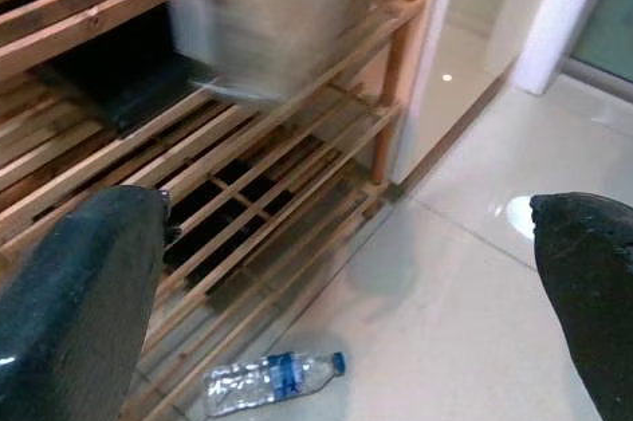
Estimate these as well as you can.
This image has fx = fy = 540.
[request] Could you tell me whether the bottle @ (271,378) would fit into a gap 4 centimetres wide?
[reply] No.
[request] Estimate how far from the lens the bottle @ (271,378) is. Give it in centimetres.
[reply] 77.3 centimetres.
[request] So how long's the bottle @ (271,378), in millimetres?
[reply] 214 millimetres.
